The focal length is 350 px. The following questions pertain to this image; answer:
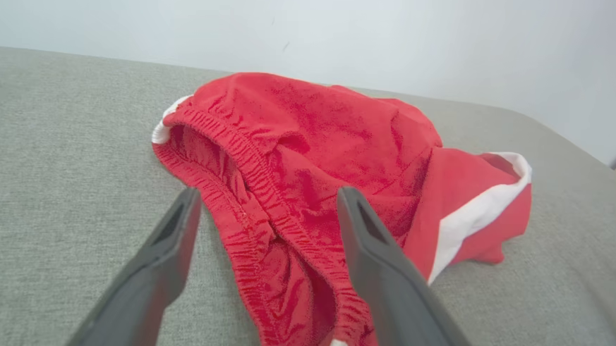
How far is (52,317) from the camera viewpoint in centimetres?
14.0

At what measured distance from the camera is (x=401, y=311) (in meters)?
0.070

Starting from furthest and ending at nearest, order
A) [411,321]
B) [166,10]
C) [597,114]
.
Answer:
[597,114] > [166,10] > [411,321]

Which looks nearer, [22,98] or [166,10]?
[22,98]

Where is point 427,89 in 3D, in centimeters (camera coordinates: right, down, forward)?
(25.9, -18.2, 79.8)

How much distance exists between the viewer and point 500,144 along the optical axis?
483mm

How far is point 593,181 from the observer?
1.597 ft

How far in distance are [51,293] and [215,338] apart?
0.083 metres

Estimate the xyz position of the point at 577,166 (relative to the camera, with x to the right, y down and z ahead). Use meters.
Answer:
(0.377, -0.008, 0.519)

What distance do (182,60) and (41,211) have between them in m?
0.457

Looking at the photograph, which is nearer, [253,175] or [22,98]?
[253,175]

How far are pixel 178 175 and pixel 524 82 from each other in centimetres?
91.9

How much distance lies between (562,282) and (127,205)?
0.333 meters

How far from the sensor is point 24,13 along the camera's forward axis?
45.1 centimetres

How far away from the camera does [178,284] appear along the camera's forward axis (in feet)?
0.276

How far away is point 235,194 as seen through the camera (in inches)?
8.39

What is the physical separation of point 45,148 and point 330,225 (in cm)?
20.0

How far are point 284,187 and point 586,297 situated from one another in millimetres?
259

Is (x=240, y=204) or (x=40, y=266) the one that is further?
(x=240, y=204)

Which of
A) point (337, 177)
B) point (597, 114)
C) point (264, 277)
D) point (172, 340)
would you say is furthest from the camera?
point (597, 114)

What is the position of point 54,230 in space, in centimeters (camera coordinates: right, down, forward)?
(-13.9, 3.2, 17.0)

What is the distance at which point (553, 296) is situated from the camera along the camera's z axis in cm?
27.2

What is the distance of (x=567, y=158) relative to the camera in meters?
0.530
